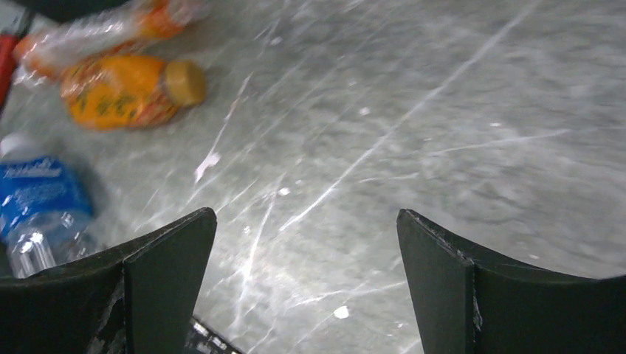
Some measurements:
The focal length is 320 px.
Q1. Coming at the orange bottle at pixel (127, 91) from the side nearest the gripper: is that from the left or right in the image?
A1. right

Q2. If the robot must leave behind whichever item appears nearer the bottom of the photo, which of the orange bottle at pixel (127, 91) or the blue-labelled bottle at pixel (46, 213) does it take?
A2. the orange bottle

